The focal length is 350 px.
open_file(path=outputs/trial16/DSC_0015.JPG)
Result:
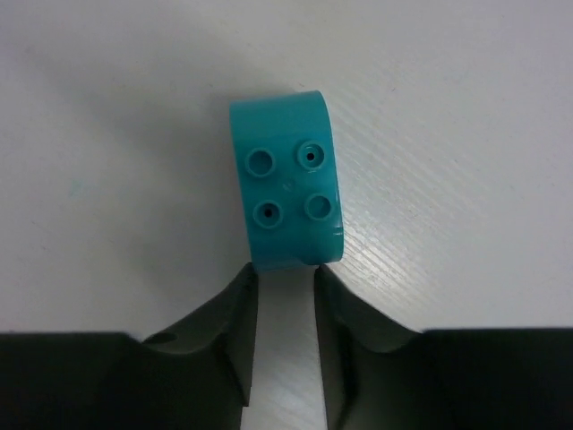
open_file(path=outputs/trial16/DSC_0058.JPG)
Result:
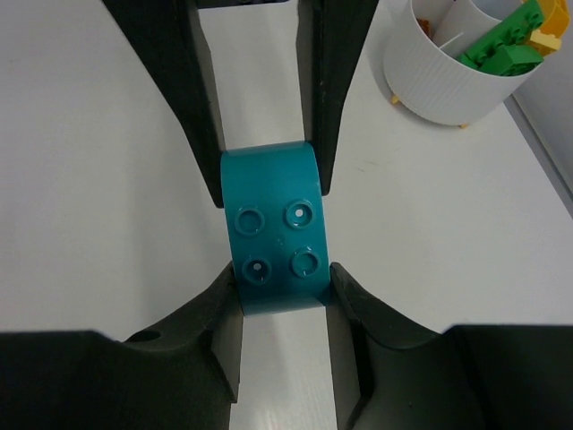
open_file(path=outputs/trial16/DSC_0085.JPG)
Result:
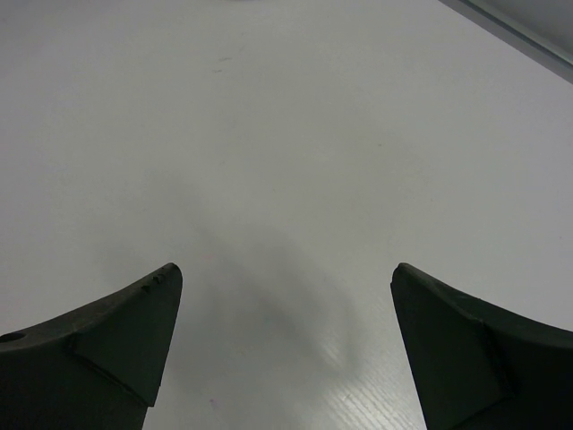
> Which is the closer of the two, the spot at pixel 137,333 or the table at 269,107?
spot at pixel 137,333
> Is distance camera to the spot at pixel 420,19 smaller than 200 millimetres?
no
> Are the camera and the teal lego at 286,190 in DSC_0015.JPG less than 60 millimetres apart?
no
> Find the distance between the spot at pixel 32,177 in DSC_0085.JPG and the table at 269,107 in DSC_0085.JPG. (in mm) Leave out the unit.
226
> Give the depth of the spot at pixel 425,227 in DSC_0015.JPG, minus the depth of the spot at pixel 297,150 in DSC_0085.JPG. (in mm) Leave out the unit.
-164
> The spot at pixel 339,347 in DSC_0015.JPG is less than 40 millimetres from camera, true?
no
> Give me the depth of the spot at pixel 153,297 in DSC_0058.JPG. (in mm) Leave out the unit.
283
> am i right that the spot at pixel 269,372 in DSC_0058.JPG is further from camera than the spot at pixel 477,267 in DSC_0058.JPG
no
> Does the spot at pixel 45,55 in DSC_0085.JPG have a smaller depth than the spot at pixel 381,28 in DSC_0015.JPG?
no
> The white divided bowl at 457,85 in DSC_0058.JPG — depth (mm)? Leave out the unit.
342
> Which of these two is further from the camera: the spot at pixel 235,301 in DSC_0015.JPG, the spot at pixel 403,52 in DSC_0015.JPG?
spot at pixel 403,52 in DSC_0015.JPG
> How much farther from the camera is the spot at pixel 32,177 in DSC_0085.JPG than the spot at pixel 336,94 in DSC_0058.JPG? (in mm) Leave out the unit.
209
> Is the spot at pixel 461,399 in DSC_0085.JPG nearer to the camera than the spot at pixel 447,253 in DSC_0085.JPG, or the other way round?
spot at pixel 461,399 in DSC_0085.JPG
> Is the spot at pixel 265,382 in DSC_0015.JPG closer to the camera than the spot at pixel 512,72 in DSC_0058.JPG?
yes
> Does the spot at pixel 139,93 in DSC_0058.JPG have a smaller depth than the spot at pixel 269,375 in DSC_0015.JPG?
no
